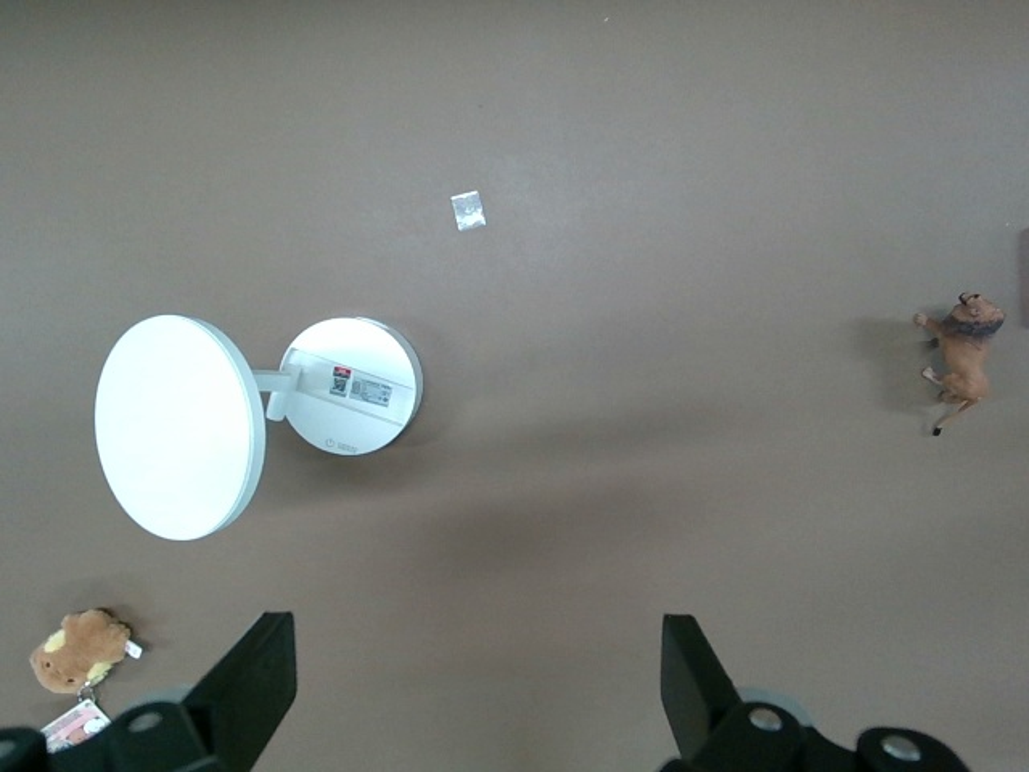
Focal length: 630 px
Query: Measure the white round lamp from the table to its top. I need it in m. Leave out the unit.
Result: 0.256
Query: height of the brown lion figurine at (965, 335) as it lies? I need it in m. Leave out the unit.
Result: 0.063
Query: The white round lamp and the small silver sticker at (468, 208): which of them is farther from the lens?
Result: small silver sticker
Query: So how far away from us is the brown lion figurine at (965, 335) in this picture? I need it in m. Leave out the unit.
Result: 0.507
